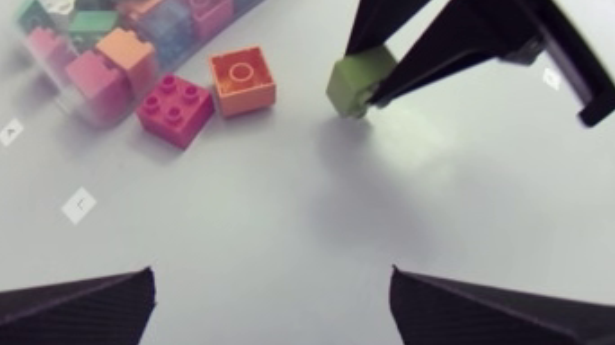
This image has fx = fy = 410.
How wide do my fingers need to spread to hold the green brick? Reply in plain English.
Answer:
It's about 0.9 in across.
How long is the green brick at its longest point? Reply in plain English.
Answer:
I'd guess 1.4 in.
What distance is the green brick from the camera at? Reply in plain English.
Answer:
It's roughly 7.5 in from the lens.
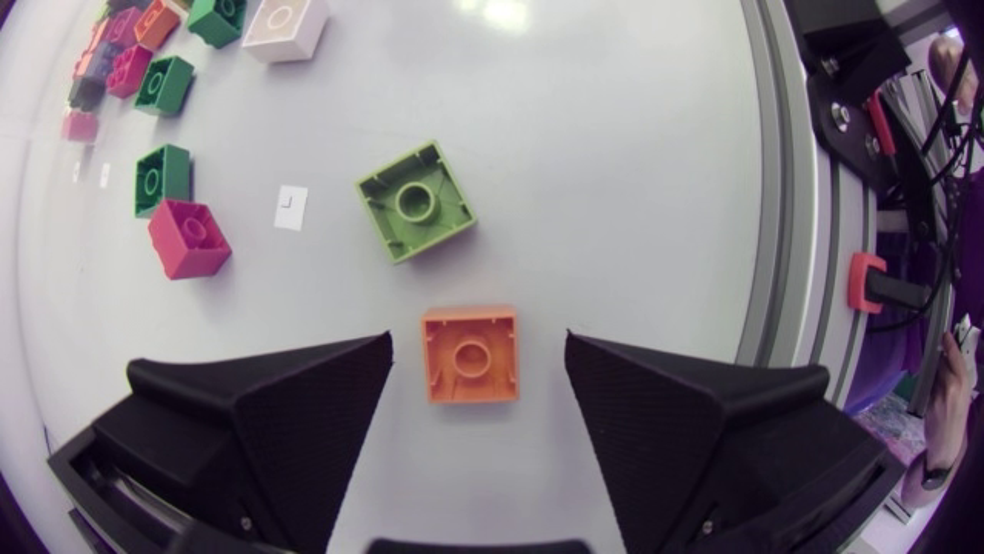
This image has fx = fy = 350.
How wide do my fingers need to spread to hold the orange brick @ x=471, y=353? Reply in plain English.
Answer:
It's about 1.2 in across.
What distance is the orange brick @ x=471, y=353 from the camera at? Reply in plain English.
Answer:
It's roughly 4.5 in from the lens.
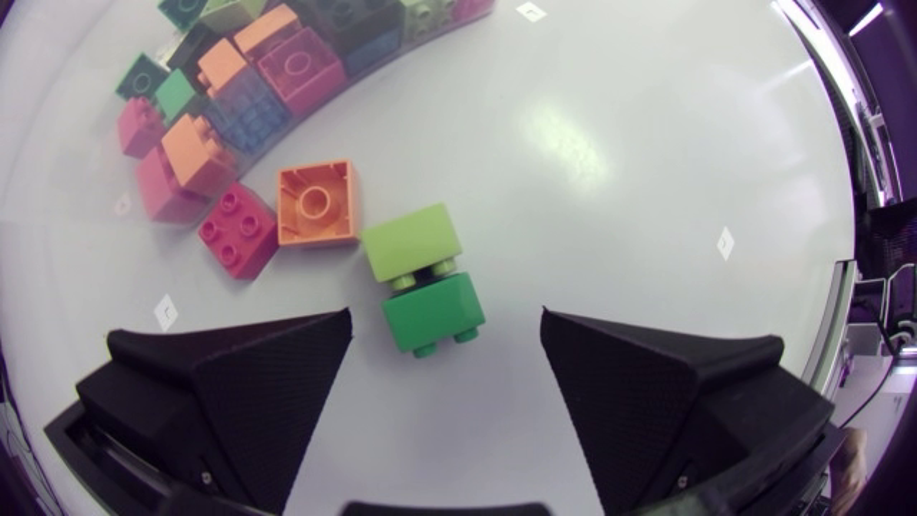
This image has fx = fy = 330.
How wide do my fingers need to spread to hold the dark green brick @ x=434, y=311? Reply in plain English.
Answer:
It's about 0.8 in across.
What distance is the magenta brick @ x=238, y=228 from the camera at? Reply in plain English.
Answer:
It's roughly 4.7 in from the lens.
